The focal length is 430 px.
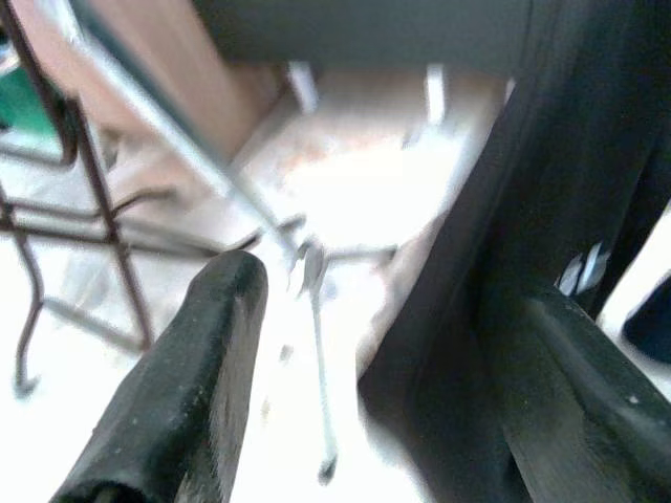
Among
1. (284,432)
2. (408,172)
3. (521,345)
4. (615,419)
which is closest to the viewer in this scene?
(615,419)

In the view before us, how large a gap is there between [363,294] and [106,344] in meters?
0.63

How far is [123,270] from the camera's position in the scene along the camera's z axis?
72.1cm

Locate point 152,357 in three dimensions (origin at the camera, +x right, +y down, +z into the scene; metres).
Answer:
(-0.028, 0.016, 0.065)

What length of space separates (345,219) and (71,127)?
56.6cm

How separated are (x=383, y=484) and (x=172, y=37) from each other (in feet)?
3.33

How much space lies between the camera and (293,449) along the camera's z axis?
752 mm

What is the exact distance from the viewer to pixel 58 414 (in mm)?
922

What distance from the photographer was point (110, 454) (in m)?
0.07

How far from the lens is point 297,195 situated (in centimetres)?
108.2

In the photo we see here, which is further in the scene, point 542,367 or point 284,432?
point 284,432

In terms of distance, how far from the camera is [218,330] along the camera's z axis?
0.07m

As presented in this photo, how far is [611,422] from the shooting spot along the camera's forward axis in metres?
0.06

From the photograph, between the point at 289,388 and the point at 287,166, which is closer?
the point at 289,388

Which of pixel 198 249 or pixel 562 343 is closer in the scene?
pixel 562 343

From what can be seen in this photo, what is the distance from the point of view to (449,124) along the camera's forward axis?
107.3cm

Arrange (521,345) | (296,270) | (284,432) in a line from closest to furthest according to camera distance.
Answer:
(521,345) → (296,270) → (284,432)

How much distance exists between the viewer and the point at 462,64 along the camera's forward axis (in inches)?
32.94

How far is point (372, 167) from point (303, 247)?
53.7 centimetres

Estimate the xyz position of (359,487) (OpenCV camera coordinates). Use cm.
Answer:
(3.5, 38.2, 68.8)

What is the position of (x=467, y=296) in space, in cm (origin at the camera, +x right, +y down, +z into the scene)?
(2.9, 0.9, 9.6)

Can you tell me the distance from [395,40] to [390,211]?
357 millimetres

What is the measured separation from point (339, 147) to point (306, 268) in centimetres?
64.8
